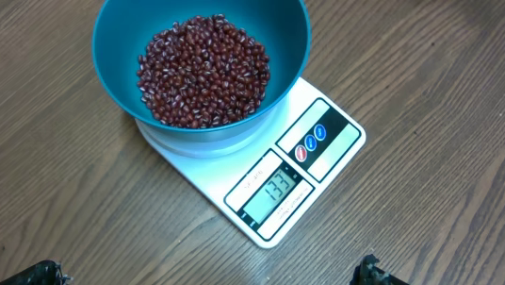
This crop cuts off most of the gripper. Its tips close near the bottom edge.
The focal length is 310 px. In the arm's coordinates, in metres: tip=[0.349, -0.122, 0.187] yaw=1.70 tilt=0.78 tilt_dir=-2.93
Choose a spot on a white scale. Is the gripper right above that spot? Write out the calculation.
White scale: at (263, 171)
Spot straight below the gripper: (225, 274)
Error right in the image: about 0.036 m
Error up in the image: about 0.090 m
Image right, in the arm's axes = (cos(yaw), sin(yaw)) = (cos(1.70), sin(1.70)) = (-0.129, 0.992)
Image up, in the arm's axes = (-sin(yaw), cos(yaw)) = (-0.992, -0.129)
Move = error right * image right + error up * image up = 0.036 * (-0.129, 0.992) + 0.090 * (-0.992, -0.129) = (-0.094, 0.024) m
Goal = tip + move = (0.349, -0.122) + (-0.094, 0.024) = (0.255, -0.098) m
Distance to move = sqrt((-0.094)^2 + 0.024^2) = 0.097 m
Lined up (within 0.02 m)? 0.097 >= 0.02, so no
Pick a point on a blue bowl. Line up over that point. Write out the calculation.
Blue bowl: at (131, 19)
Spot straight below the gripper: (225, 274)
Error right in the image: about -0.081 m
Error up in the image: about 0.214 m
Image right, in the arm's axes = (cos(yaw), sin(yaw)) = (cos(1.70), sin(1.70)) = (-0.129, 0.992)
Image up, in the arm's axes = (-sin(yaw), cos(yaw)) = (-0.992, -0.129)
Move = error right * image right + error up * image up = -0.081 * (-0.129, 0.992) + 0.214 * (-0.992, -0.129) = (-0.202, -0.108) m
Goal = tip + move = (0.349, -0.122) + (-0.202, -0.108) = (0.147, -0.230) m
Distance to move = sqrt((-0.202)^2 + (-0.108)^2) = 0.229 m
Lined up before moving (within 0.02 m)? 0.229 >= 0.02, so no
